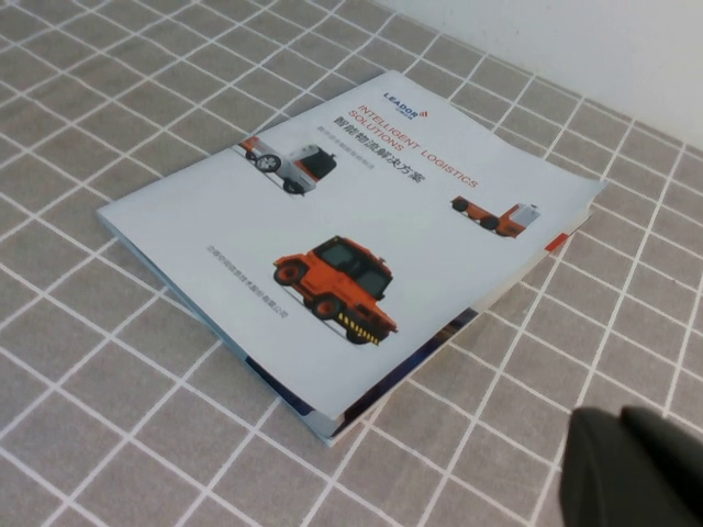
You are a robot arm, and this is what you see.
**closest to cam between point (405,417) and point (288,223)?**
point (405,417)

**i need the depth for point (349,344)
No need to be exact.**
about 15in

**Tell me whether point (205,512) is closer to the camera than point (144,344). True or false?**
true

